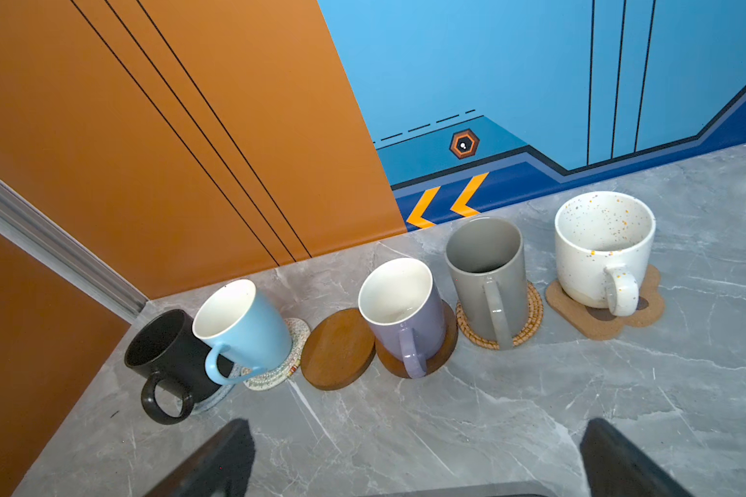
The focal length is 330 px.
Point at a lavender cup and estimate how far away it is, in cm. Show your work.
Position in the image: (398, 296)
Opposite edges: (380, 266), (433, 354)
Apparent span = √((433 - 380)² + (354 - 266)²) = 103 px
Physical span ≈ 11.4 cm
Depth = focal length · physical span / apparent span = 330 · 11.4 / 103 = 36.5 cm
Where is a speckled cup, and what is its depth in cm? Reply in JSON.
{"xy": [605, 225], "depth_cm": 37.7}
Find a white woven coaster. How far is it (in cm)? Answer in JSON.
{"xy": [262, 382], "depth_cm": 44.5}
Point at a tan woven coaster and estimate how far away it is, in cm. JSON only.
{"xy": [534, 322], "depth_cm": 38.6}
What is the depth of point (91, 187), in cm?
54.3
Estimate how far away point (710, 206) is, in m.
0.429
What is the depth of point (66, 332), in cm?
58.8
